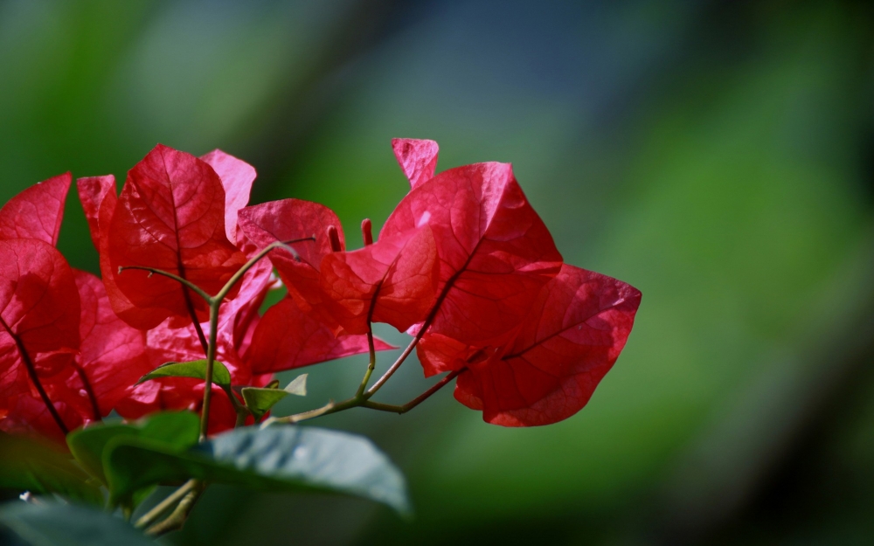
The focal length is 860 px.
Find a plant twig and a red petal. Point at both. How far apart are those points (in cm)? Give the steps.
Plant twig: at (209, 368), depth ~ 16.1 cm
Red petal: at (555, 352), depth ~ 18.9 cm
Difference across the image ~ 6.8 cm
Depth difference = 18.9 - 16.1 = 2.8 cm
Straight-line distance = sqrt(difference across the image**2 + depth difference**2) = sqrt(6.8**2 + 2.8**2) = 7.4 cm
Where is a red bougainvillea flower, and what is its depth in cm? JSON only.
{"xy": [509, 296], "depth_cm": 17.9}
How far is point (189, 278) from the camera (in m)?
0.185
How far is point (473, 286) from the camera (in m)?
0.179
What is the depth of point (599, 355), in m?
0.187
